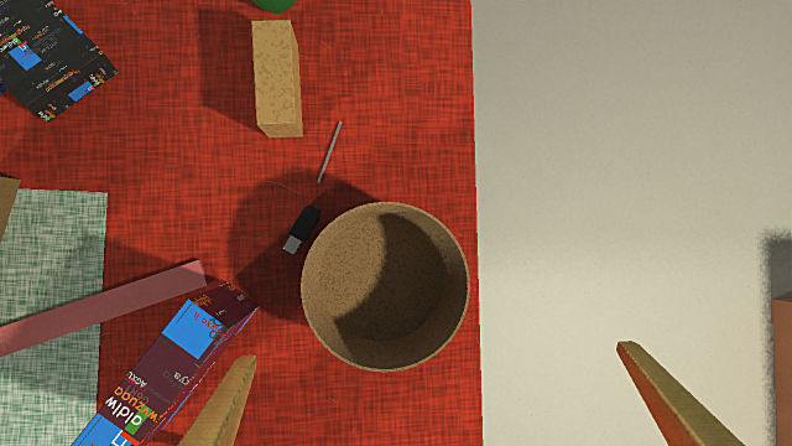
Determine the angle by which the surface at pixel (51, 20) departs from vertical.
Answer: approximately 79 deg
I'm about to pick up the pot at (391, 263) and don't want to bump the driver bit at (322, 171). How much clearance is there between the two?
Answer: approximately 48 mm
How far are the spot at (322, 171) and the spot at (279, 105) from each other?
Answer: approximately 80 mm
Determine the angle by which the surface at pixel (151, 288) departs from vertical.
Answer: approximately 90 deg
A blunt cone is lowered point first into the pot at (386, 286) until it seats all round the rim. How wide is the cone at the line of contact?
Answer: approximately 137 mm
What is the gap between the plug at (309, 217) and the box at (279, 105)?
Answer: approximately 68 mm
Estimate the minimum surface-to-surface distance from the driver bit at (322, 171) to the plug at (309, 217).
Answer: approximately 23 mm
